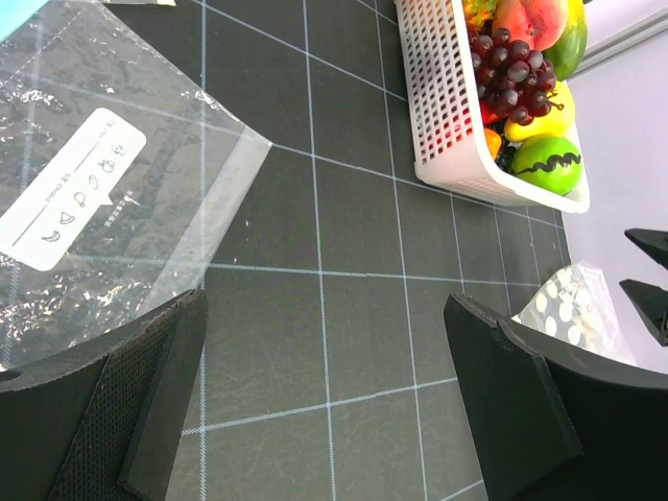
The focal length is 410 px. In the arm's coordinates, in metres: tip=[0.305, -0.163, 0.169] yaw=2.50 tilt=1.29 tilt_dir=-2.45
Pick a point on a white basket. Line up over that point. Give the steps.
White basket: pixel (453, 159)
Where the gripper would land: (176, 341)
Error right in the picture ≈ 0.226 m
Error up in the picture ≈ 0.187 m
Picture right, in the arm's axes = (cos(yaw), sin(yaw)) = (cos(2.50), sin(2.50)) = (-0.801, 0.598)
Picture up, in the arm's axes = (-sin(yaw), cos(yaw)) = (-0.598, -0.801)
Move = error right · picture right + error up · picture up = 0.226 · (-0.801, 0.598) + 0.187 · (-0.598, -0.801) = (-0.293, -0.015) m
New position = tip + move = (0.305, -0.163) + (-0.293, -0.015) = (0.012, -0.178) m
Length of the move = √((-0.293)² + (-0.015)²) = 0.293 m
Lined up before the move (within 0.02 m)? 0.293 ≥ 0.02, so no
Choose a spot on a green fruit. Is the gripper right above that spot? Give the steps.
Green fruit: pixel (548, 161)
Where the gripper would land: (176, 341)
Error right in the picture ≈ 0.367 m
Error up in the picture ≈ 0.223 m
Picture right, in the arm's axes = (cos(yaw), sin(yaw)) = (cos(2.50), sin(2.50)) = (-0.801, 0.598)
Picture up, in the arm's axes = (-sin(yaw), cos(yaw)) = (-0.598, -0.801)
Move = error right · picture right + error up · picture up = 0.367 · (-0.801, 0.598) + 0.223 · (-0.598, -0.801) = (-0.427, 0.041) m
New position = tip + move = (0.305, -0.163) + (-0.427, 0.041) = (-0.122, -0.122) m
Length of the move = √((-0.427)² + 0.041²) = 0.429 m
Lined up (within 0.02 m)? 0.429 ≥ 0.02, so no
